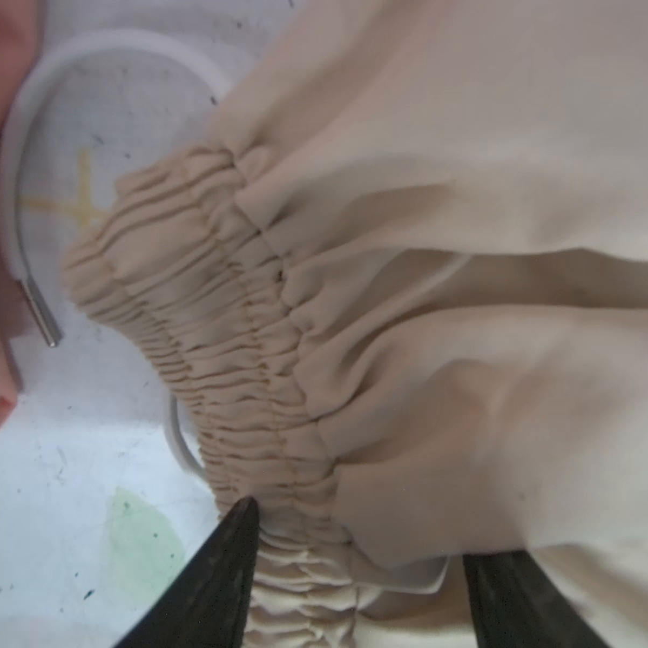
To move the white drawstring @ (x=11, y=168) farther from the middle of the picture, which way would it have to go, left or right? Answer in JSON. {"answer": "left"}
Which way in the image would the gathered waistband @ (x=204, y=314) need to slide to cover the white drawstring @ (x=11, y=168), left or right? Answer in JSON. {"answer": "left"}
